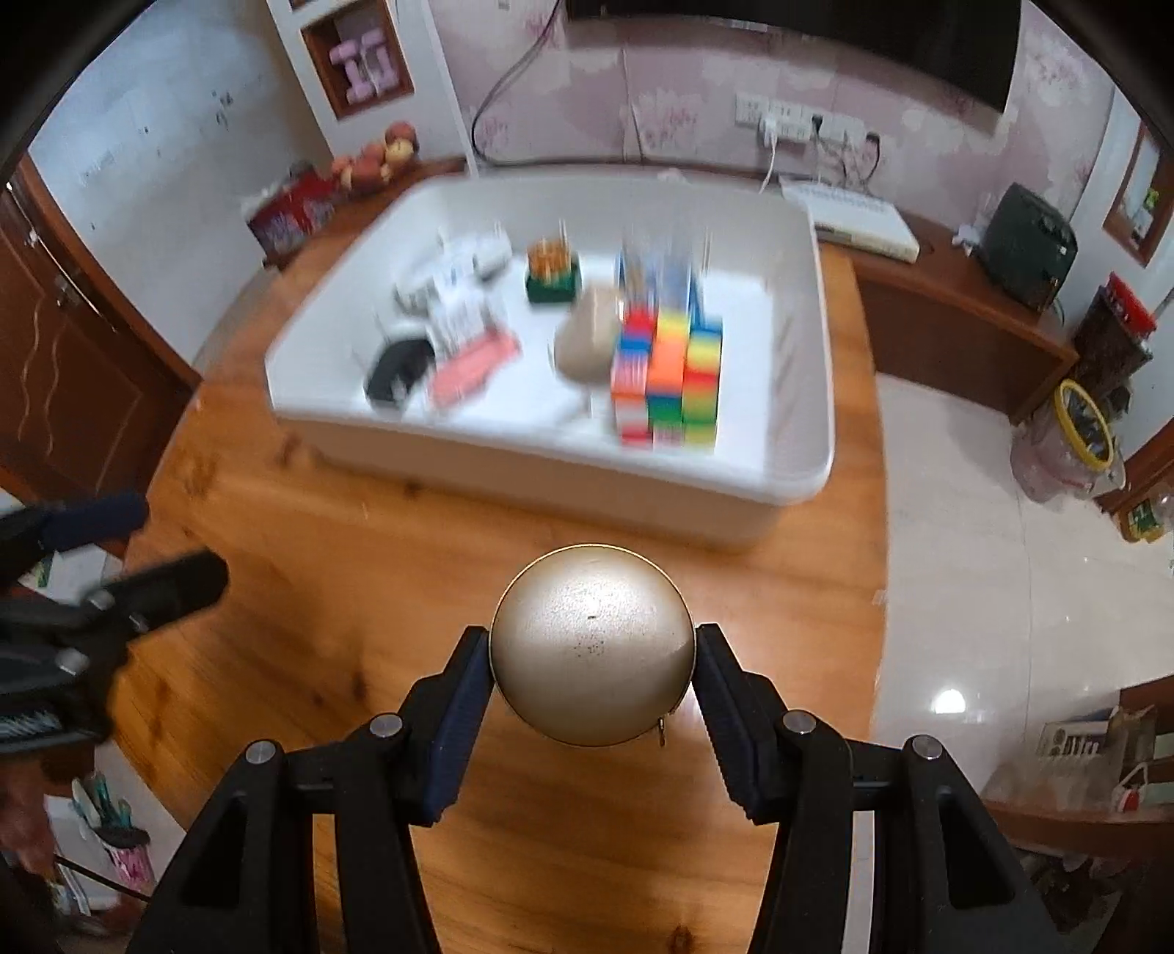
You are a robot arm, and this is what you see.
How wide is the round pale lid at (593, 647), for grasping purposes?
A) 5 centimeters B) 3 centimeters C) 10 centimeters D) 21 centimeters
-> A) 5 centimeters
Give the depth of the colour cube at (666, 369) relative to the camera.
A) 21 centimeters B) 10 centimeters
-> A) 21 centimeters
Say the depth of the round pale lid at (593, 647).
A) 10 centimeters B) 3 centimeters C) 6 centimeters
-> A) 10 centimeters
